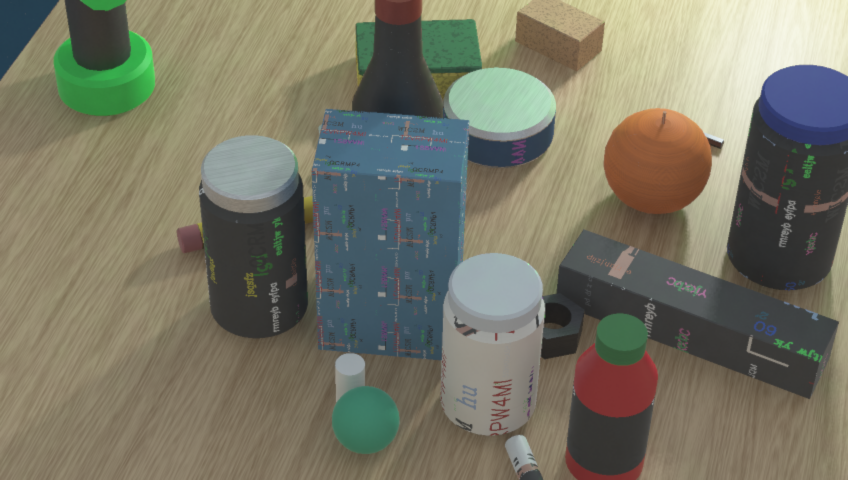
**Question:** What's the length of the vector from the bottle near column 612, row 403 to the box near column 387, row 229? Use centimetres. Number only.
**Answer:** 17.8

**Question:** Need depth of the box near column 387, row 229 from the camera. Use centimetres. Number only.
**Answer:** 108.2

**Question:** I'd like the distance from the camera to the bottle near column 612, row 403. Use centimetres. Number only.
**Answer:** 102.9

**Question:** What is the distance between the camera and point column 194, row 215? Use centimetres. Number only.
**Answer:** 126.0

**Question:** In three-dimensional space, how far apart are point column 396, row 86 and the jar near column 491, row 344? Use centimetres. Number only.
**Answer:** 17.9

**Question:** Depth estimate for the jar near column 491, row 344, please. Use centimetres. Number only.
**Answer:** 104.9

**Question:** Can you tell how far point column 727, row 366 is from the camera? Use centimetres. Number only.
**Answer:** 115.9

